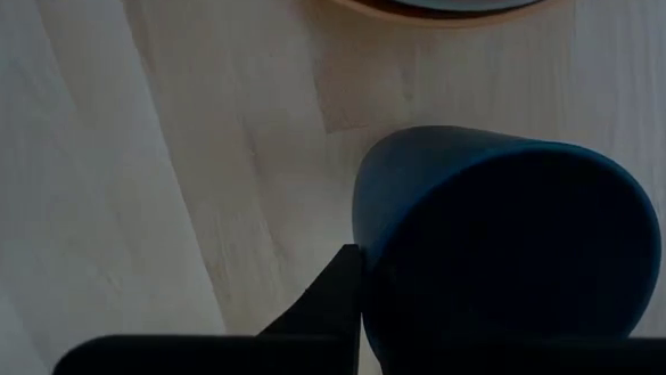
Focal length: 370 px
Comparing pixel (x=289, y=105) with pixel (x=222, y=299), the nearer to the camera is pixel (x=289, y=105).
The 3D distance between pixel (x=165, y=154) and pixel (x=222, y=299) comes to 9.2 centimetres.
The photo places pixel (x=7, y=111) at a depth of 19.7 centimetres.
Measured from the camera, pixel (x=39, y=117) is 19.7 centimetres away.
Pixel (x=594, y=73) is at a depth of 18.6 centimetres.
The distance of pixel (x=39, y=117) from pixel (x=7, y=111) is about 1.8 centimetres.
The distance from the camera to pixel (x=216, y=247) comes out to 21.4 centimetres.
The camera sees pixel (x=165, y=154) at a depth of 20.1 centimetres.
